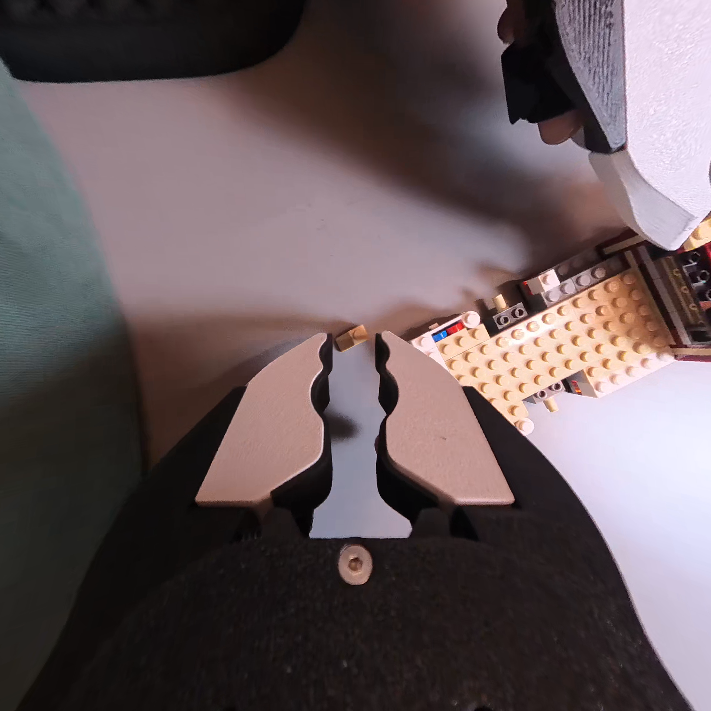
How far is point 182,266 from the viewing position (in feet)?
0.522

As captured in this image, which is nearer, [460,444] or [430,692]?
[430,692]

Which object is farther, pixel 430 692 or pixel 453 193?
pixel 453 193

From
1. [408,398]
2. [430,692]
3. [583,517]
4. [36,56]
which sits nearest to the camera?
[430,692]

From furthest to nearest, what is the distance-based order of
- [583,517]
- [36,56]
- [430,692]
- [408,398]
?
[36,56] > [408,398] > [583,517] > [430,692]

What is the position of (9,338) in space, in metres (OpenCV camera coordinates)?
(-0.129, -0.006, 0.111)

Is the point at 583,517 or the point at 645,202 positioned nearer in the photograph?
the point at 583,517

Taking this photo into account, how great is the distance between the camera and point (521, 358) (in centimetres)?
14.0

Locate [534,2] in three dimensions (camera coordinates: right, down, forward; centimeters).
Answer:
(4.4, -8.6, 7.3)

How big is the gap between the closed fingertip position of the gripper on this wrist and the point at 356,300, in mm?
26

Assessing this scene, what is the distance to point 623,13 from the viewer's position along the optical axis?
7.0 centimetres

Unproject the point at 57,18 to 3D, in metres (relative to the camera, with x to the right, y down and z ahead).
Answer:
(-0.137, -0.155, 0.137)

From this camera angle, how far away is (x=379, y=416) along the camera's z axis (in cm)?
16.0

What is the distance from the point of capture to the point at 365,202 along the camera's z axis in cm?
15.8

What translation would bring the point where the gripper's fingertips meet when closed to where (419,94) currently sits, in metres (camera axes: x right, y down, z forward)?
(0.034, -0.129, 0.012)

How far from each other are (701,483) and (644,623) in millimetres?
82

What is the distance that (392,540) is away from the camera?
53 mm

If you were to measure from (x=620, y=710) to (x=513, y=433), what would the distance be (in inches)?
1.92

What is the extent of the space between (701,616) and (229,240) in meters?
0.324

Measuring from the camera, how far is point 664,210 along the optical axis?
0.323ft

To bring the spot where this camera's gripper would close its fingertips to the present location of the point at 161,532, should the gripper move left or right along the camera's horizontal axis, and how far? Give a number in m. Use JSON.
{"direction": "left", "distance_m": 0.037}

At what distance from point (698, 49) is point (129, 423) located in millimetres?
243

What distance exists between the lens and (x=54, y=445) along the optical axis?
118mm

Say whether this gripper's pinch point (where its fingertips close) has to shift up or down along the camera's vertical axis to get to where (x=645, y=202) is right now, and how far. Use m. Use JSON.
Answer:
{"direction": "up", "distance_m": 0.042}

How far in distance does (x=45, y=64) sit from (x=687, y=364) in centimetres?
36.0

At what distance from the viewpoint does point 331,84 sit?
6.17 inches

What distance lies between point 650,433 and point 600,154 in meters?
0.148
